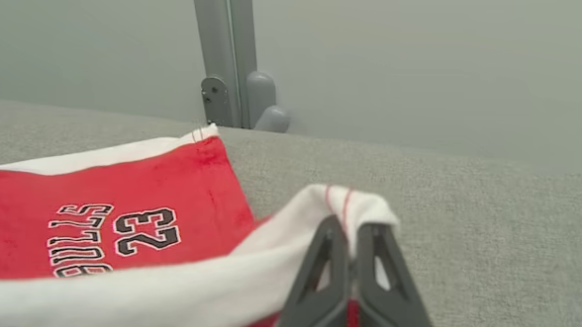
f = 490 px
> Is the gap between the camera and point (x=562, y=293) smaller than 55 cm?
Yes
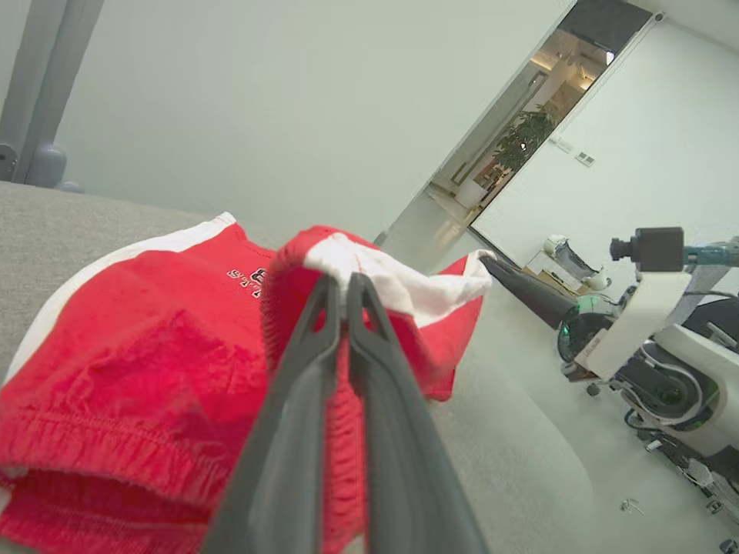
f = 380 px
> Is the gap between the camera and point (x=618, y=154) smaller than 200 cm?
No
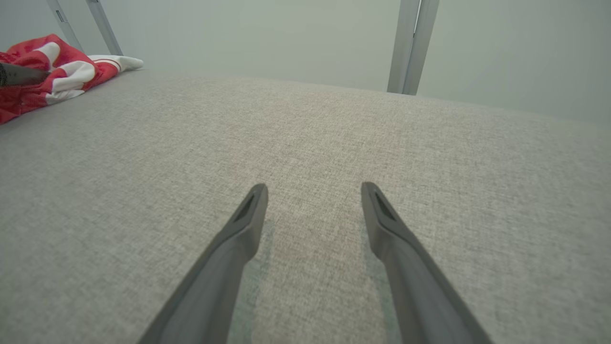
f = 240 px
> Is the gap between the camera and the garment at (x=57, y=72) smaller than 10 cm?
No
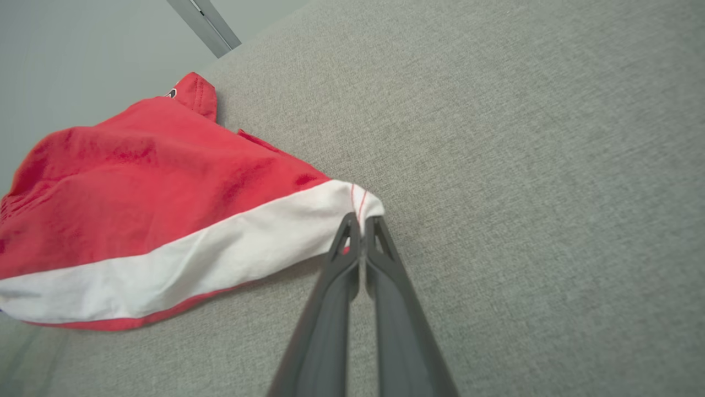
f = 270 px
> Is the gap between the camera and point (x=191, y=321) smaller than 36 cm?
Yes
